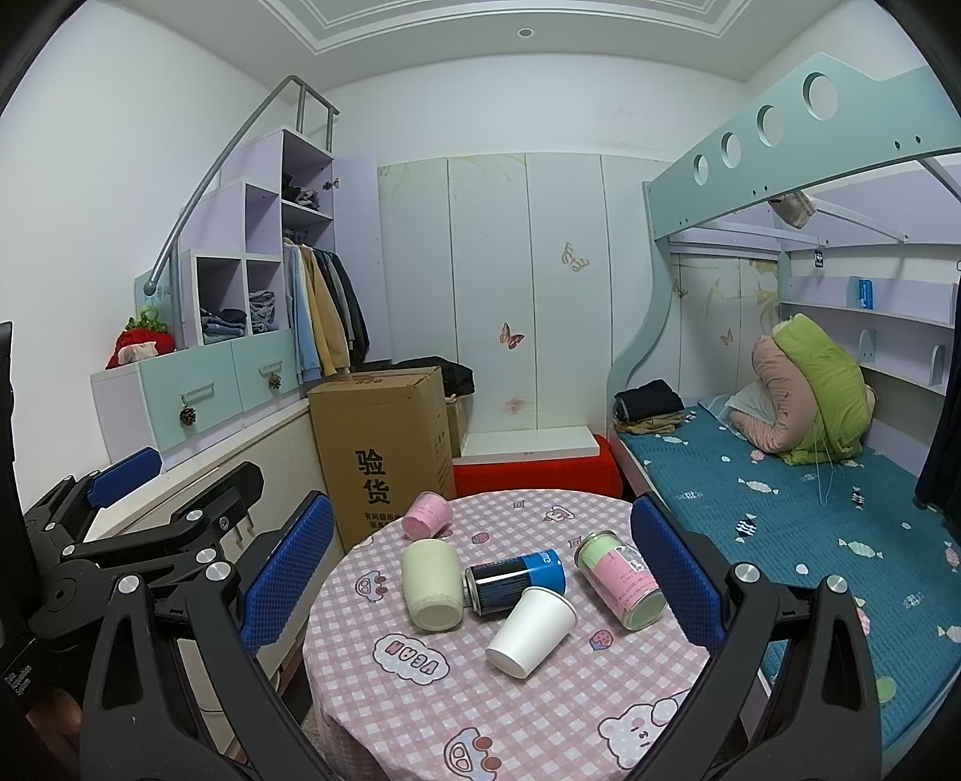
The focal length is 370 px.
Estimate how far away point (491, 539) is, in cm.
54.9
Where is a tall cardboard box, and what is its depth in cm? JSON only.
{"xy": [385, 444], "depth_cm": 121.0}
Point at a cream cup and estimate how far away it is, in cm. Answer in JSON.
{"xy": [431, 584], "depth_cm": 36.9}
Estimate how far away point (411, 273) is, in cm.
175.9
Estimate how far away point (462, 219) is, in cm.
167.8
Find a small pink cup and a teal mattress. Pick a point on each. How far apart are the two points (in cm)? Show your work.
Small pink cup: pixel (427, 515), depth ≈ 54.9 cm
Teal mattress: pixel (781, 498), depth ≈ 86.7 cm
Gap in the image plane ≈ 107.3 cm
Depth gap = 86.7 - 54.9 = 31.8 cm
Distance = √(gap in the image plane² + depth gap²) = √(107.3² + 31.8²) = 111.9 cm
